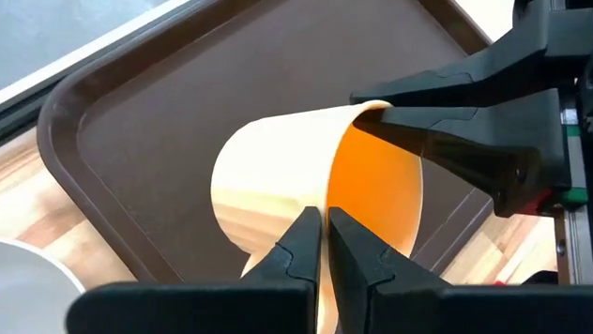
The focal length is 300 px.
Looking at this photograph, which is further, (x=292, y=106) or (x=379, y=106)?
(x=292, y=106)

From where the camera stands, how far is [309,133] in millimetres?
123

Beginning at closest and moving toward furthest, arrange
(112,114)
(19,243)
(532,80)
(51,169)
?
(532,80) → (19,243) → (51,169) → (112,114)

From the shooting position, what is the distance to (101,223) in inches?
9.67

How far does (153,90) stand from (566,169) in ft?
1.017

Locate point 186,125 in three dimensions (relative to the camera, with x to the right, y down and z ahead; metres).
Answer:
(-0.106, -0.040, 0.294)

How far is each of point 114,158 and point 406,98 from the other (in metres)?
0.256

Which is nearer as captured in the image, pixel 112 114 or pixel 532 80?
pixel 532 80

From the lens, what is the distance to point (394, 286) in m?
0.056

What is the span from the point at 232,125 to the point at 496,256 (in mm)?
317

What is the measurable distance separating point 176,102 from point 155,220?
0.375ft

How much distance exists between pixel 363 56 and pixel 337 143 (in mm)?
277

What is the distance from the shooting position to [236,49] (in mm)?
322

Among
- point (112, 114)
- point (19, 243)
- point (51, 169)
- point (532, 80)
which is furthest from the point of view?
point (112, 114)

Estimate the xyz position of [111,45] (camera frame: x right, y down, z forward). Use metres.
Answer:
(-0.170, -0.111, 0.278)

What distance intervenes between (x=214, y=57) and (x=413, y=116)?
0.805 ft

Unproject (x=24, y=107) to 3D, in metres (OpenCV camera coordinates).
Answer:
(-0.230, -0.050, 0.257)

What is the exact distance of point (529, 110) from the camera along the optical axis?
4.11 inches

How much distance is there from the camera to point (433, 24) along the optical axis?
38.2cm

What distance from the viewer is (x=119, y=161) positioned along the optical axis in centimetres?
27.5

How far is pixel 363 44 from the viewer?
1.165ft

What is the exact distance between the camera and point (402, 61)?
0.360 m

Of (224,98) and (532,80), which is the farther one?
(224,98)
